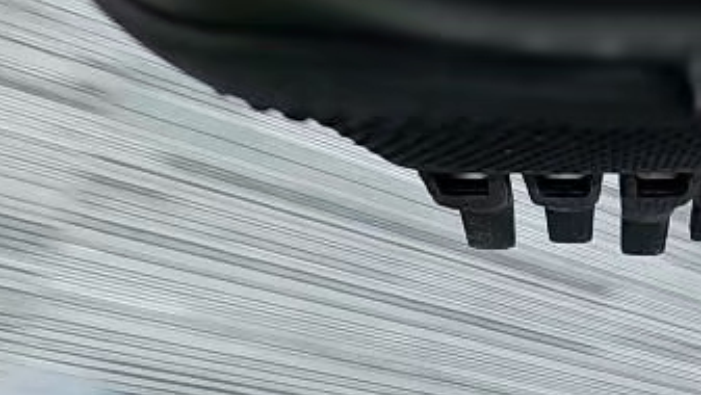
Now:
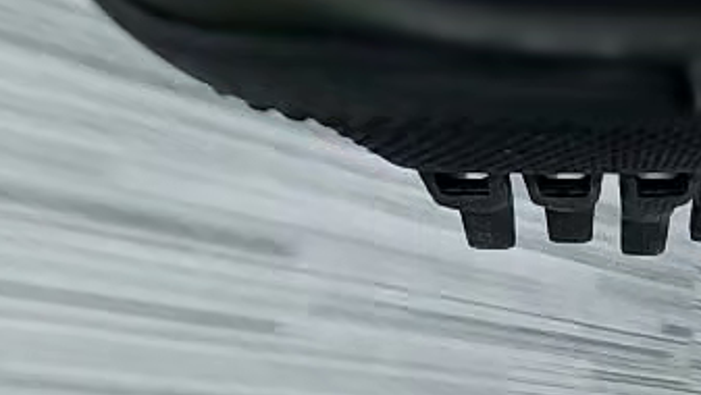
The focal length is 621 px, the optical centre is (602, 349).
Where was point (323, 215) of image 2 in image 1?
[633, 278]
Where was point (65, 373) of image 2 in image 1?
[472, 387]
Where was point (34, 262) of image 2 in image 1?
[460, 305]
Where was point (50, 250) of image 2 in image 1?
[470, 297]
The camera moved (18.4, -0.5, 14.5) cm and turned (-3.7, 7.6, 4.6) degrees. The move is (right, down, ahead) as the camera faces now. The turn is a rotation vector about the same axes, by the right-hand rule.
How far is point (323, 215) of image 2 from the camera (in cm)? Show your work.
Match in image 1: (633, 278)
Lens distortion: small
Corrected for the turn = (633, 278) rotated by (3.7, -7.6, -4.6) degrees = (543, 238)
Shift in x = 543 − 323 = 220 px
Pixels from centre = 543 − 602 = -59 px
Depth = (focal length × move right − pixels from centre × move ahead) / shift = (621 × 18.4 − (-59) × 14.5) / 220 = (11426.4 − (-855.5)) / 220 = 12281.9 / 220 = 55.8 cm
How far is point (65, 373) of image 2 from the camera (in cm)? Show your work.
Match in image 1: (472, 387)
Lens distortion: small
Corrected for the turn = (472, 387) rotated by (3.7, -7.6, -4.6) degrees = (386, 362)
Shift in x = 386 − 65 = 321 px
Pixels from centre = 386 − 602 = -216 px
Depth = (focal length × move right − pixels from centre × move ahead) / shift = (621 × 18.4 − (-216) × 14.5) / 321 = (11426.4 − (-3132)) / 321 = 14558.4 / 321 = 45.4 cm
